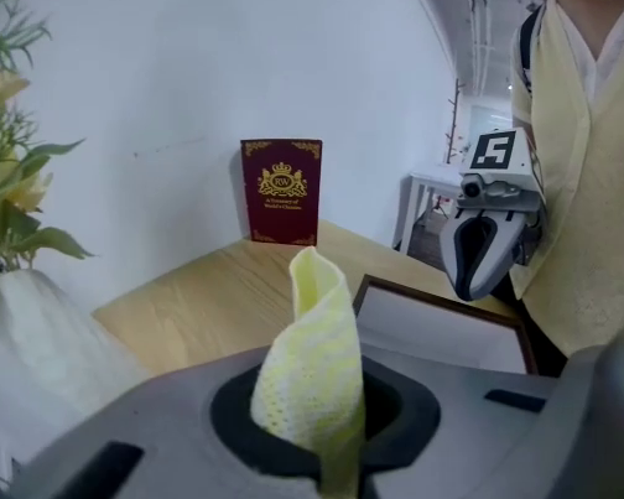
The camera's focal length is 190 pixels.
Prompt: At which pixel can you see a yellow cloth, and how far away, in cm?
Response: (316, 354), 7.0 cm

